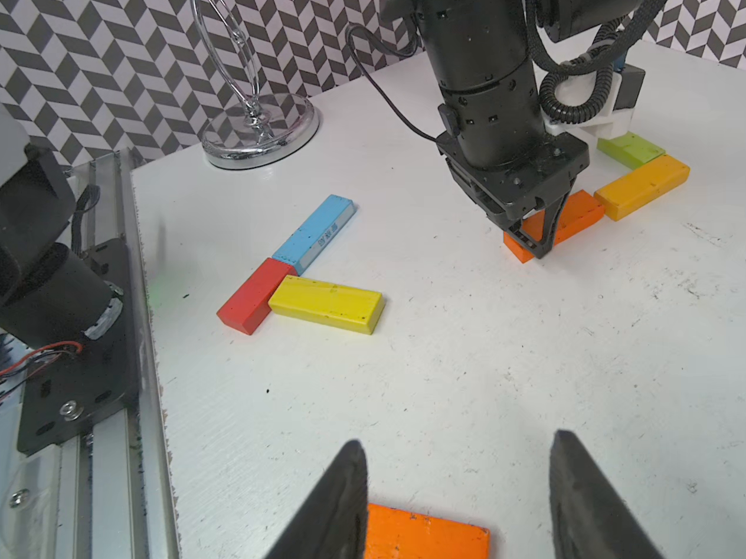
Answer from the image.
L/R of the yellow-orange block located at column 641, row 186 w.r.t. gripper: right
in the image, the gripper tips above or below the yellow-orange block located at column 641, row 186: below
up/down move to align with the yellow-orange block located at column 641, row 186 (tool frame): 3.7cm down
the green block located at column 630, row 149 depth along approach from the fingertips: 32.6cm
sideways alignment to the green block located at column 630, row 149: 19.5cm right
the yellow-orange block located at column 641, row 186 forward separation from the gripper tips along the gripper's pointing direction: 26.9cm
